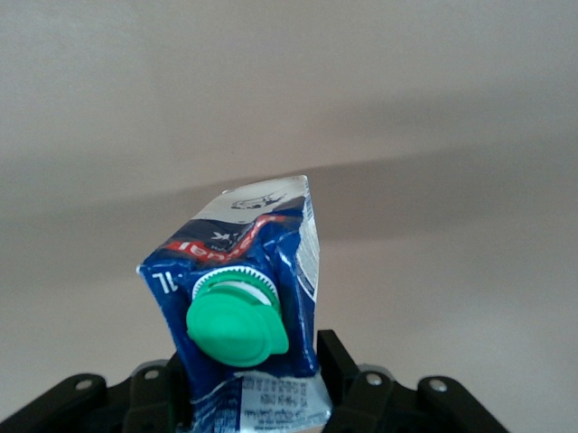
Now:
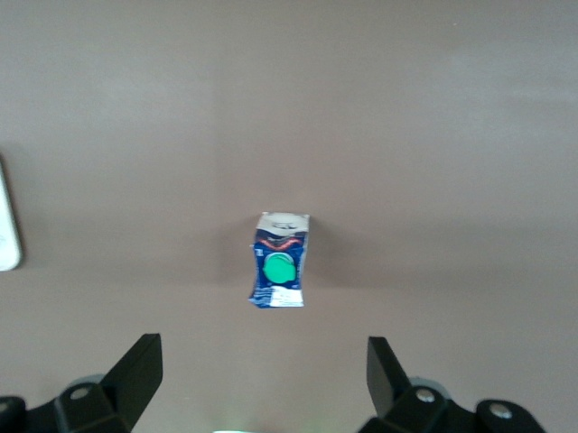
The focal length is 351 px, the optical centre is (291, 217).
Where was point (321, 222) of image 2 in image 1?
[352, 173]
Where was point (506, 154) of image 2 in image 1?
out of view
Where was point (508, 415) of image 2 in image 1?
on the gripper
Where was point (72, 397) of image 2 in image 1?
on the gripper
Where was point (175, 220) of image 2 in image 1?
[117, 209]
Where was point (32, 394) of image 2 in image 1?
out of view
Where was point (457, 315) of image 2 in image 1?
[554, 270]
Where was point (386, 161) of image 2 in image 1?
[454, 52]
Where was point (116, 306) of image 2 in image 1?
[68, 340]
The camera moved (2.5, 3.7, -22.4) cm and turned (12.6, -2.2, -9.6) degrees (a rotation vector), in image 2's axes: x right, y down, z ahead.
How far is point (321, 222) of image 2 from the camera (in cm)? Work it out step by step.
Same point in image 1: (352, 173)
Lens distortion: small
With the camera's turn undone = (352, 173) rotated by (-12.6, 2.2, 9.6) degrees = (366, 262)
Parallax in x = 366 - 321 = 45 px
Pixels from centre = 366 - 291 = 75 px
Depth = (focal length · move right - pixels from centre · move ahead) / parallax = (351 · 2.5 - 75 · (-22.4)) / 45 = (877.5 - (-1680)) / 45 = 2557.5 / 45 = 56.8 cm
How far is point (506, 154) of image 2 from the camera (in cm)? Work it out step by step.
Same point in image 1: out of view, so can't triangulate
Depth by eye ≈ 54.4 cm
